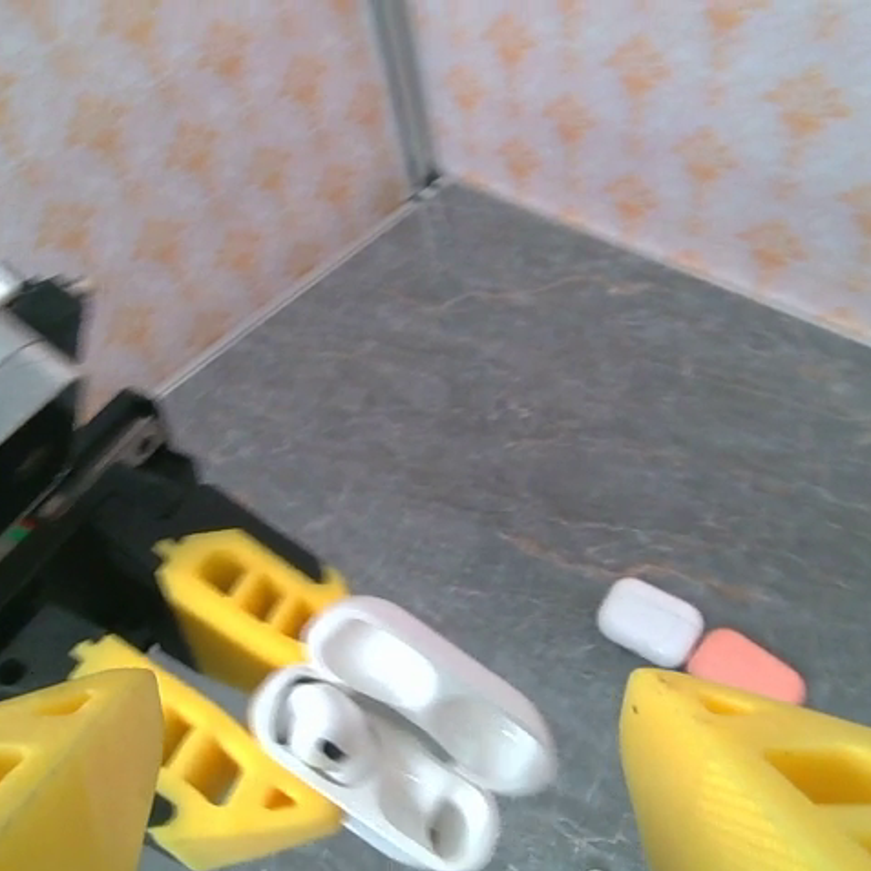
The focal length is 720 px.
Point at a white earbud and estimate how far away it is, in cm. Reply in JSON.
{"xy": [331, 738], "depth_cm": 14.7}
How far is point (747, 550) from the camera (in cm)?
48.0
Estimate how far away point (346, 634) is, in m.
0.150
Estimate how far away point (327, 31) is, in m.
0.731
